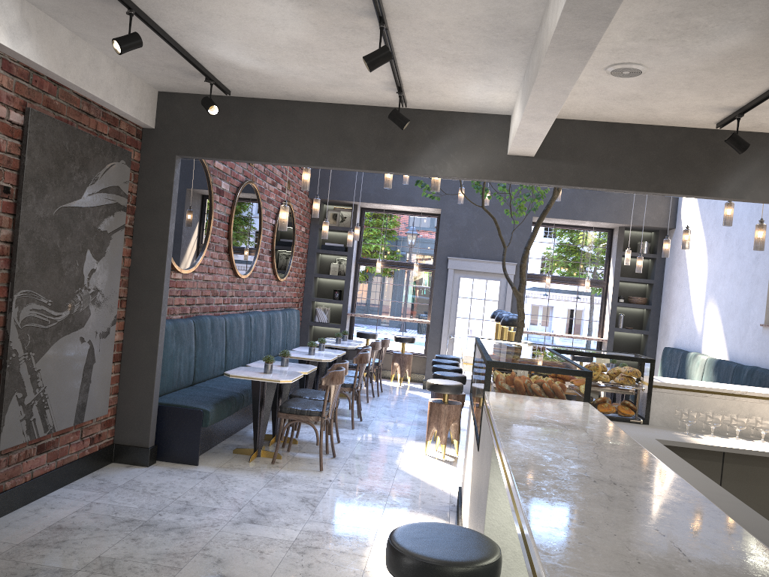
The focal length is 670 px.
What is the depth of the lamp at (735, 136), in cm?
440.4
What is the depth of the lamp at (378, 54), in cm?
345.2
